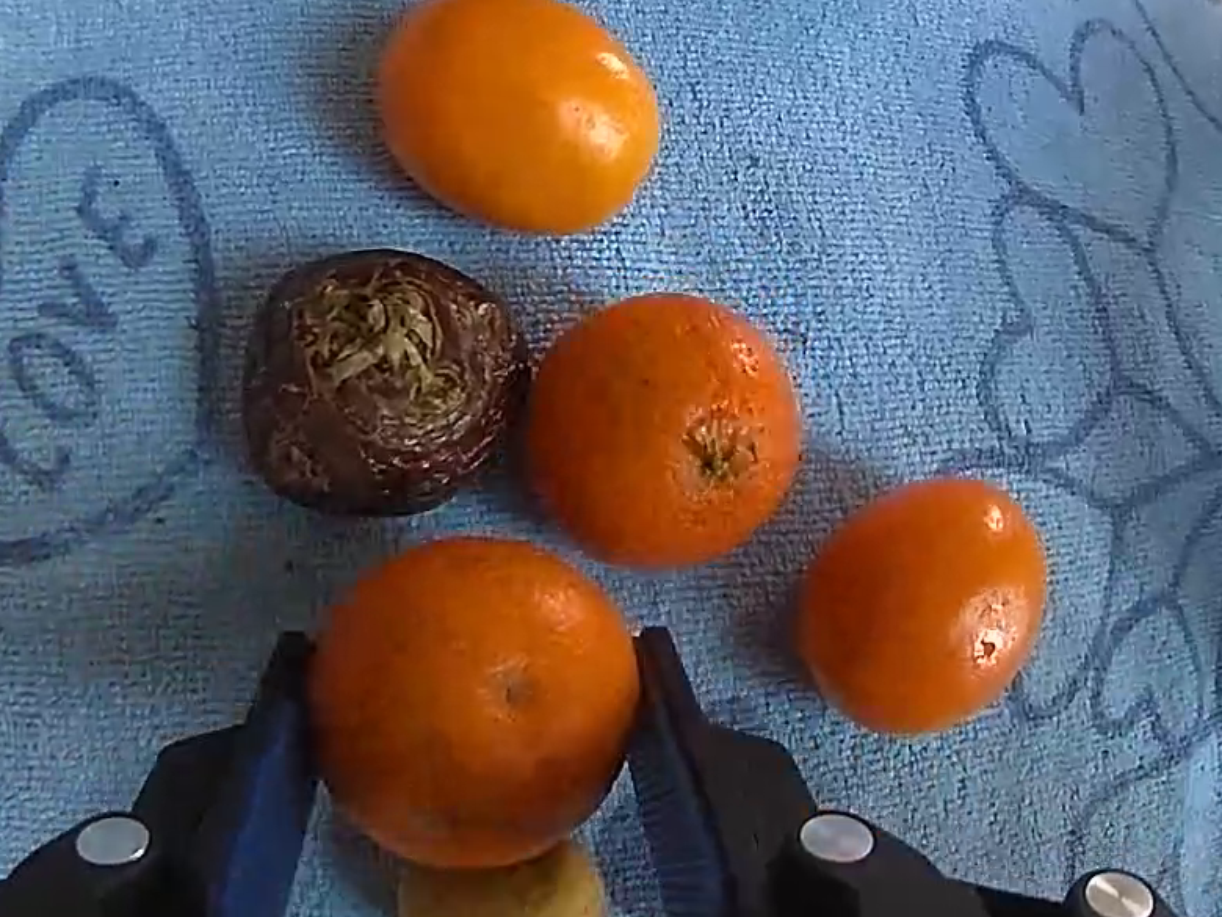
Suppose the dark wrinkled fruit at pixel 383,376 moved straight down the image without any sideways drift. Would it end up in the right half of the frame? no
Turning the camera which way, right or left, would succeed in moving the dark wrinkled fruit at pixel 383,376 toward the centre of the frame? left
